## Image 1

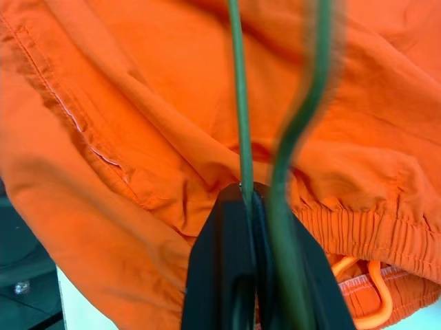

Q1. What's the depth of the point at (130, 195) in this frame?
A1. 0.116m

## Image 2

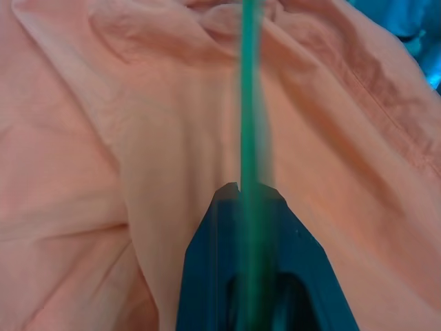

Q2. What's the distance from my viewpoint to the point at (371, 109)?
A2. 0.175m

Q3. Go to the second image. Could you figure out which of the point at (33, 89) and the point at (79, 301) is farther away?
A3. the point at (33, 89)

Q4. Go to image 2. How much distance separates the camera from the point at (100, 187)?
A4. 0.154m

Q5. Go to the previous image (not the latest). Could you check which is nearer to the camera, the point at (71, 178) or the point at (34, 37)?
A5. the point at (71, 178)

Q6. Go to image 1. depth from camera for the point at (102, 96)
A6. 0.127m

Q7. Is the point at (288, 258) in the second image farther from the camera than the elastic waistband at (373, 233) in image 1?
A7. no

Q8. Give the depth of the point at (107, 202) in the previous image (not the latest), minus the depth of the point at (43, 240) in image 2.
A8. -0.034m

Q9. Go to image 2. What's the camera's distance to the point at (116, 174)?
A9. 0.157m

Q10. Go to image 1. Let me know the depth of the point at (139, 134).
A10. 0.124m

